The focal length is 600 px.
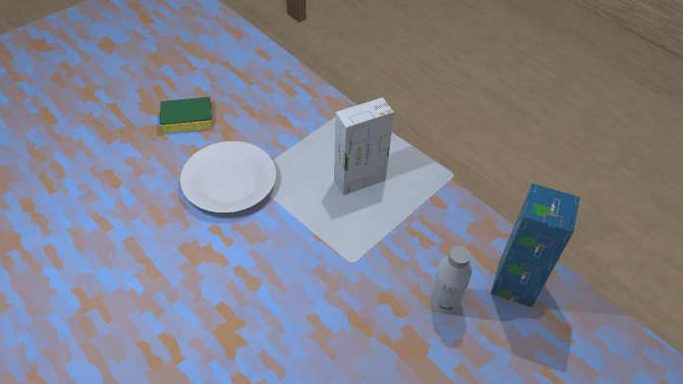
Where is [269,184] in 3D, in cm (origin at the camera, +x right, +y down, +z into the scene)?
(-12.9, -1.3, 108.0)

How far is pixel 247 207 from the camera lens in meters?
1.043

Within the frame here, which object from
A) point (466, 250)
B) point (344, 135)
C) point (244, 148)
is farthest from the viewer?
point (244, 148)

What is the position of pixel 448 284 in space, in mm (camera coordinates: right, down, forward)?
(156, 134, 880)

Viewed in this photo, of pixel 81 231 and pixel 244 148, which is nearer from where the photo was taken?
pixel 81 231

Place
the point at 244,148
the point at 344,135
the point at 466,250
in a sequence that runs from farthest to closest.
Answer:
the point at 244,148
the point at 344,135
the point at 466,250

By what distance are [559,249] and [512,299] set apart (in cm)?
15.6

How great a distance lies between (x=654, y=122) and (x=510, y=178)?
650 mm

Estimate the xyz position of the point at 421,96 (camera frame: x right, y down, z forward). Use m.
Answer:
(0.304, -0.362, 2.323)

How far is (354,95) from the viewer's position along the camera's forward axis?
2.322 m

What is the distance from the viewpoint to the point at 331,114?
1.228 meters

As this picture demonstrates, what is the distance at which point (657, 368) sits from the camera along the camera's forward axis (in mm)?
896

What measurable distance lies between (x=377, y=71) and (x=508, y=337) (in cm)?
165.1

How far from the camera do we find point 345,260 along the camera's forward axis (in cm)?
100.4

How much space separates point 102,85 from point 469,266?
33.79 inches

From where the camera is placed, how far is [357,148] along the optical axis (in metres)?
1.012

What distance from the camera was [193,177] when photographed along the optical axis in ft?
3.593

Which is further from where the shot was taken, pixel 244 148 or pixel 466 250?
pixel 244 148

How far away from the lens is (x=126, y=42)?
136.4cm

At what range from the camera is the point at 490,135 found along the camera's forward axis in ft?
7.208

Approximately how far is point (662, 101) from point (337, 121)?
1836 millimetres

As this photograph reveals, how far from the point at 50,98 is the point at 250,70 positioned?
416mm

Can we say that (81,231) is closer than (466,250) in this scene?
No
